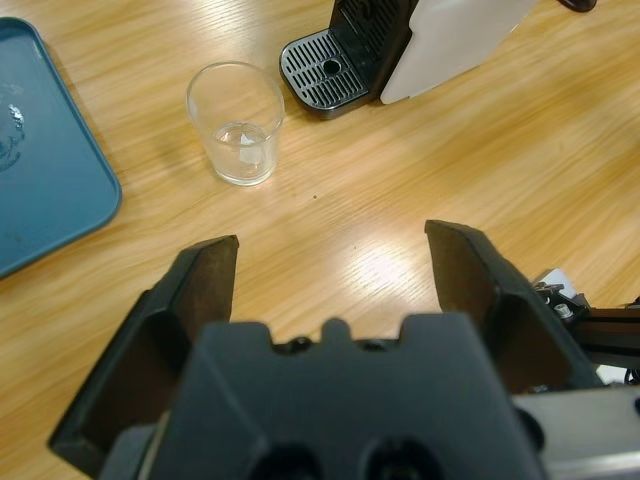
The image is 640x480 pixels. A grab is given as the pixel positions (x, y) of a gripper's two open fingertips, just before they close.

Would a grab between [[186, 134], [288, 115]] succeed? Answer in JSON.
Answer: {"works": true}

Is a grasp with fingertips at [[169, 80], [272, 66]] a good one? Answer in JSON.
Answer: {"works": false, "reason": "slips"}

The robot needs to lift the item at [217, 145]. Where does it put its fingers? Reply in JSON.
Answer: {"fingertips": [[181, 118], [290, 115]]}

